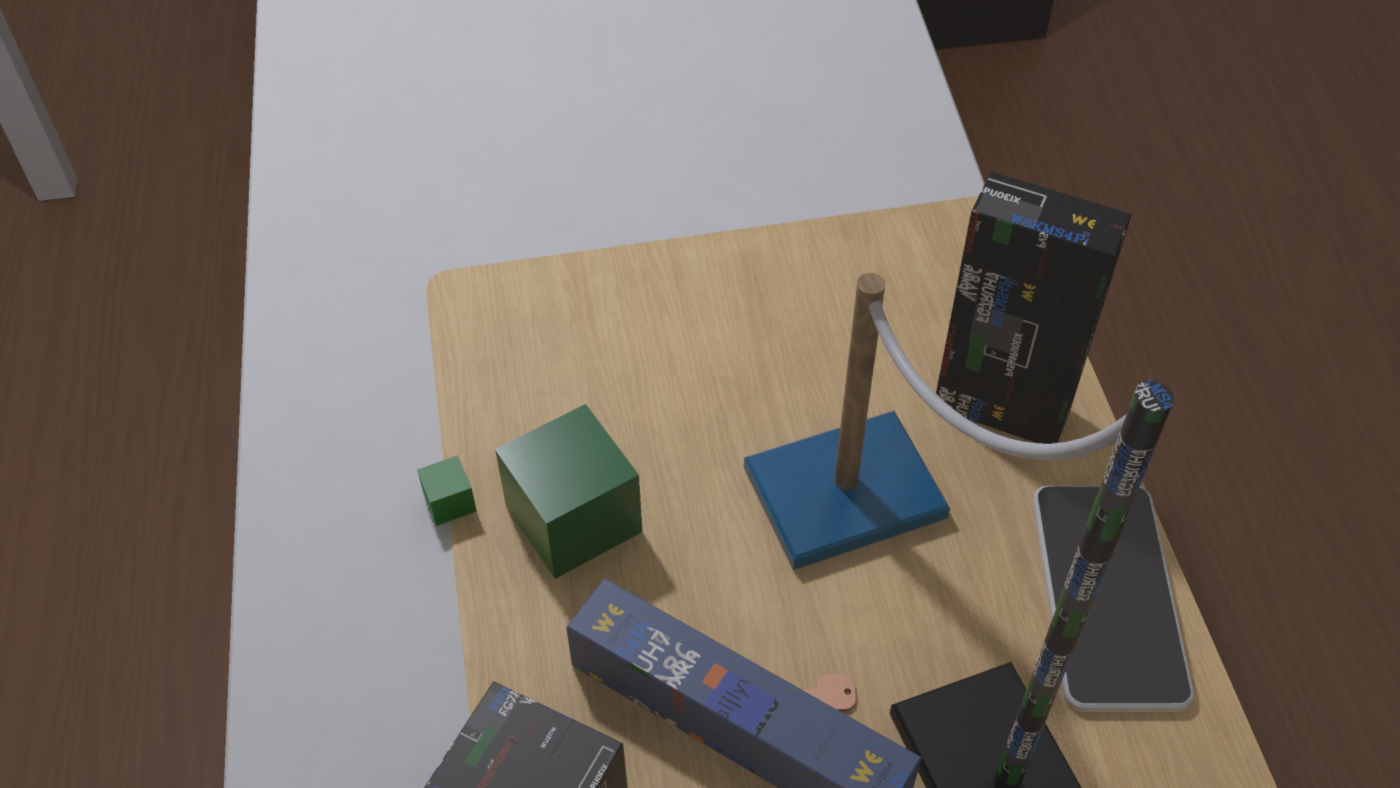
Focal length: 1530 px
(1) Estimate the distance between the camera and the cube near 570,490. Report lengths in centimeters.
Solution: approximately 86.8 centimetres
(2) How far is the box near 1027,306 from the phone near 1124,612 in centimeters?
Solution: approximately 18.5 centimetres
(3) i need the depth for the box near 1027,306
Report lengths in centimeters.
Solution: approximately 87.3 centimetres
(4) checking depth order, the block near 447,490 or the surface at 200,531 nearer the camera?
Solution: the block near 447,490
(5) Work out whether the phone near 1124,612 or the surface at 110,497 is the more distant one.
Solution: the surface at 110,497
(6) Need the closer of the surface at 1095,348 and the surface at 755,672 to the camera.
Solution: the surface at 755,672
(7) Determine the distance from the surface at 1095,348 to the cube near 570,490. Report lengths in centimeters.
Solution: approximately 134.5 centimetres
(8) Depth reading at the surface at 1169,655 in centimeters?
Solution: approximately 86.2 centimetres
